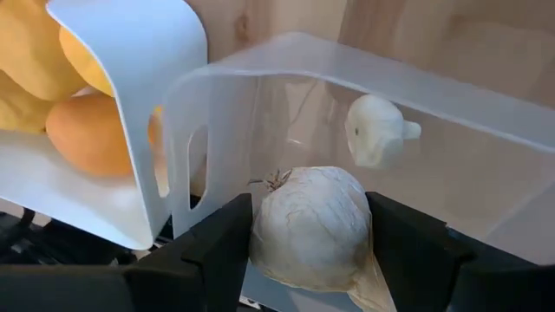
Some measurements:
Operator: Give me the fingertip distance to the whitish garlic bulb at pixel [312, 227]. Answer in centimetres. Leave out the unit.
Robot: 2.3
